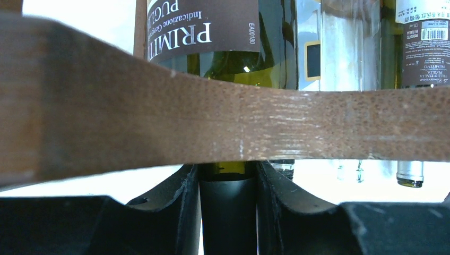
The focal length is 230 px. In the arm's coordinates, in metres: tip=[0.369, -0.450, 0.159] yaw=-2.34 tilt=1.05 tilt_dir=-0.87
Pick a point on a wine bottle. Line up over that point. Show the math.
Wine bottle: pixel (414, 18)
Going straight down, the gripper lands at: (228, 157)
Error right in the image ≈ 0.240 m
Error up in the image ≈ 0.172 m
Image right, in the arm's axes = (cos(yaw), sin(yaw)) = (cos(-2.34), sin(-2.34)) = (-0.696, -0.718)
Image up, in the arm's axes = (-sin(yaw), cos(yaw)) = (0.718, -0.696)
Move = error right × image right + error up × image up = 0.240 × (-0.696, -0.718) + 0.172 × (0.718, -0.696) = (-0.044, -0.292) m
Target = tip + move = (0.369, -0.450) + (-0.044, -0.292) = (0.325, -0.742) m
Length of the move = √((-0.044)² + (-0.292)²) = 0.295 m
Lined up before the move (within 0.02 m)? 0.295 ≥ 0.02, so no
